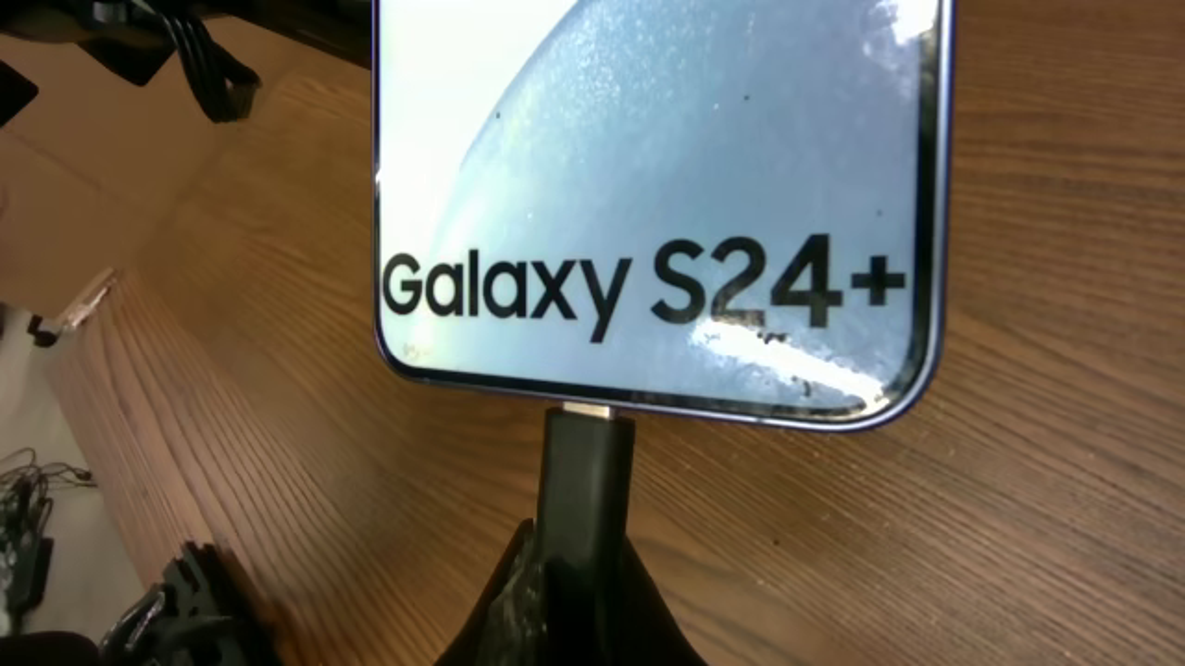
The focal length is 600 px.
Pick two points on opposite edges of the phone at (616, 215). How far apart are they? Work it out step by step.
Actual size ≈ 7.1 cm
Edge pixels: (374, 215), (945, 215)
Apparent size = 945 - 374 = 571 px
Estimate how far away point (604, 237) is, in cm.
7.1
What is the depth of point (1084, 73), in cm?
30.9
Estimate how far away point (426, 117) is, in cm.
8.0
